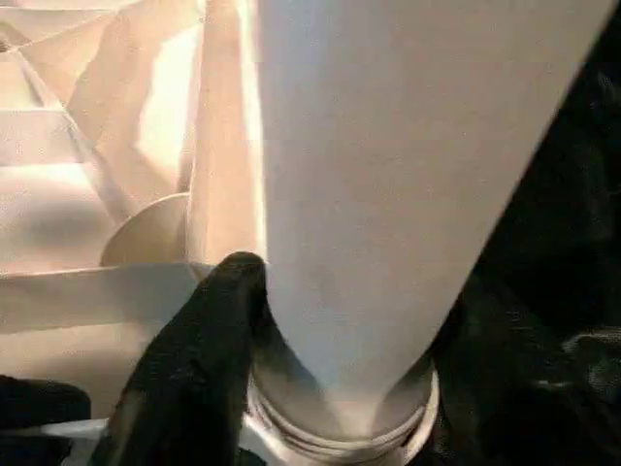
> Please report the distance between the lens and the spot at pixel (334,435). (in cm)
9.6
> Please report the distance between the lens and the spot at pixel (369,430). (in cm)
9.5
> Please report the distance between the lens and the spot at pixel (404,399). (in cm)
9.5
